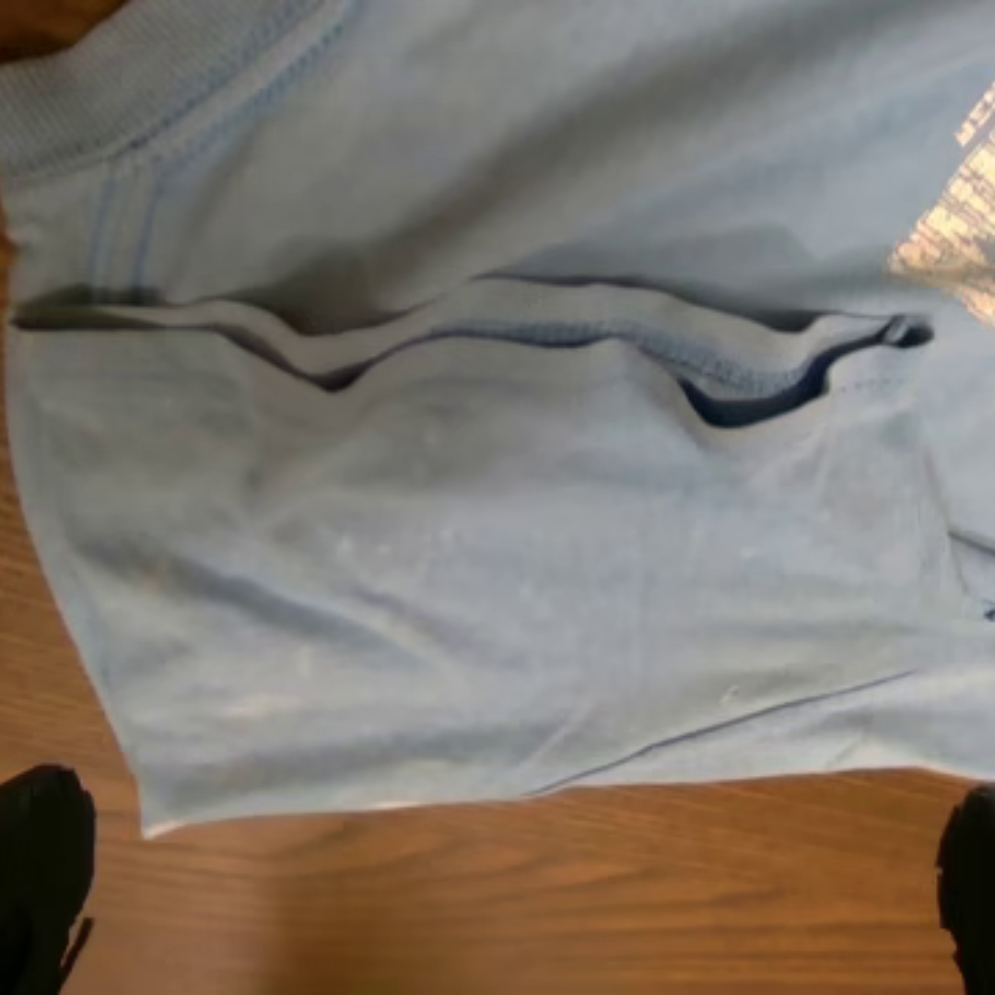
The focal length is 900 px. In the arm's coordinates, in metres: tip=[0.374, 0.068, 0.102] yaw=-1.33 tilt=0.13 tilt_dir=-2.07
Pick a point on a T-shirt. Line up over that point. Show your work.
T-shirt: pixel (700, 388)
Spot straight below the gripper: (473, 391)
Error right in the picture ≈ 0.049 m
Error up in the picture ≈ -0.001 m
Picture right, in the arm's axes = (cos(yaw), sin(yaw)) = (cos(-1.33), sin(-1.33)) = (0.238, -0.971)
Picture up, in the arm's axes = (-sin(yaw), cos(yaw)) = (0.971, 0.238)
Move = error right * picture right + error up * picture up = 0.049 * (0.238, -0.971) + (-0.001) * (0.971, 0.238) = (0.011, -0.048) m
New position = tip + move = (0.374, 0.068) + (0.011, -0.048) = (0.385, 0.020) m
Length of the move = sqrt(0.011^2 + (-0.048)^2) = 0.049 m
Lined up already (within 0.02 m)? 0.049 >= 0.02, so no
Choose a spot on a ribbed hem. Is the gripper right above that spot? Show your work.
Ribbed hem: pixel (73, 106)
Spot straight below the gripper: (473, 391)
Error right in the picture ≈ -0.067 m
Error up in the picture ≈ 0.057 m
Picture right, in the arm's axes = (cos(yaw), sin(yaw)) = (cos(-1.33), sin(-1.33)) = (0.238, -0.971)
Picture up, in the arm's axes = (-sin(yaw), cos(yaw)) = (0.971, 0.238)
Move = error right * picture right + error up * picture up = -0.067 * (0.238, -0.971) + 0.057 * (0.971, 0.238) = (0.039, 0.079) m
New position = tip + move = (0.374, 0.068) + (0.039, 0.079) = (0.413, 0.147) m
Length of the move = sqrt(0.039^2 + 0.079^2) = 0.088 m
Lined up (within 0.02 m)? 0.088 >= 0.02, so no
